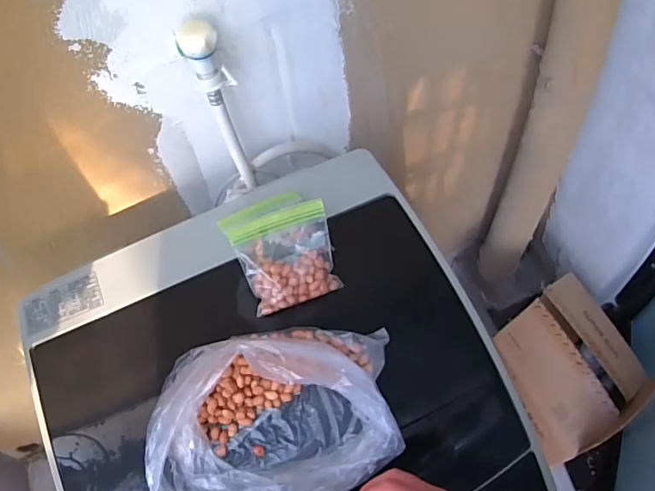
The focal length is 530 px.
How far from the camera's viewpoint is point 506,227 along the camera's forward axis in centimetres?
129.2

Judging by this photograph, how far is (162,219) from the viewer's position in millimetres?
830

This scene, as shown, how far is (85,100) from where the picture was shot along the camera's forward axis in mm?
588

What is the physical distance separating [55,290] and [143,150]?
0.762 feet

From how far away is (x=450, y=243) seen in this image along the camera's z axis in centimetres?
143.4

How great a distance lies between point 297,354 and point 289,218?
0.166 metres

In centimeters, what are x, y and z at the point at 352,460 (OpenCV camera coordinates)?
(3.5, 21.8, 51.2)

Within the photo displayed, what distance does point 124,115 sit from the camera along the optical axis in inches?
25.22

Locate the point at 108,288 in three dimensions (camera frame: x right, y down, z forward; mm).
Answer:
(-277, 54, 627)

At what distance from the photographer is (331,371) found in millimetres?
505

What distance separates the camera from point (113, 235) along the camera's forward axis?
80.4cm

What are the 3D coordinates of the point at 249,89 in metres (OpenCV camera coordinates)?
(-0.102, -0.219, 0.713)

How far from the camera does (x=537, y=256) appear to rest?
57.09 inches

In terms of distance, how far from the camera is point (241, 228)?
58.6 centimetres
